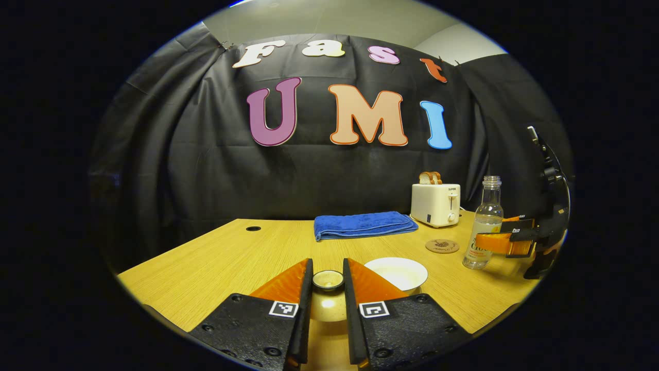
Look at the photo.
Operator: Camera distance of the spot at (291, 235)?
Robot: 47.8 centimeters
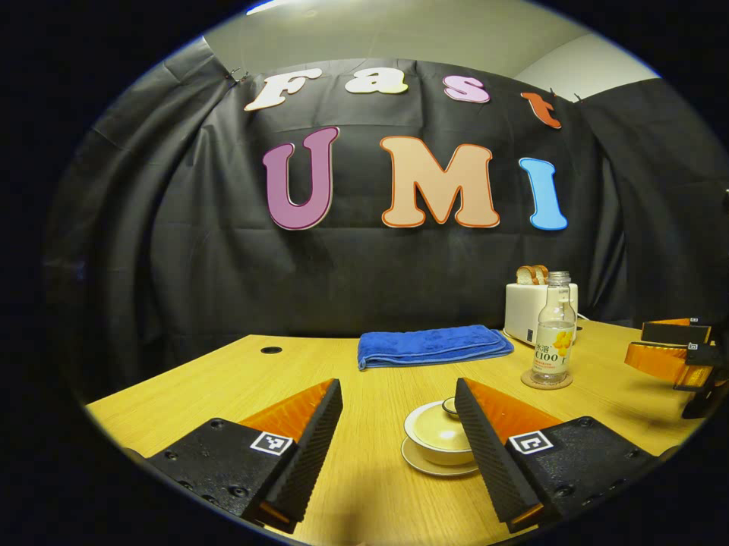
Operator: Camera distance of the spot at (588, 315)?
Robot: 53.6 centimeters
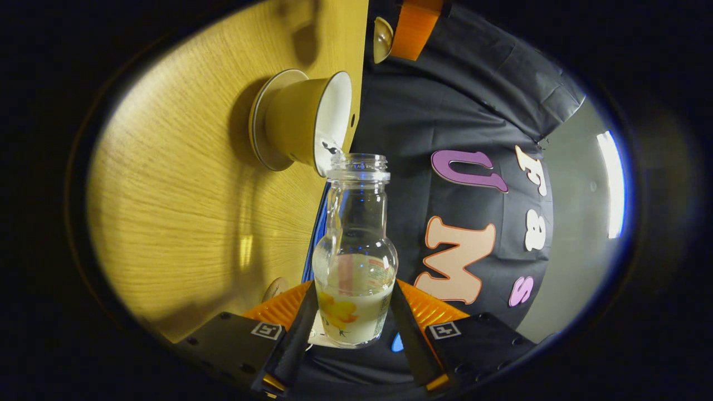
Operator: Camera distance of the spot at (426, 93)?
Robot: 55.3 centimeters
